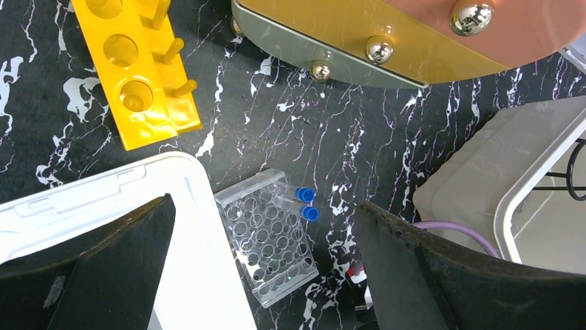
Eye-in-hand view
(1) Fingertips to the lid at (25, 225), what's the distance (millimetres)? Just the number.
Solution: 238
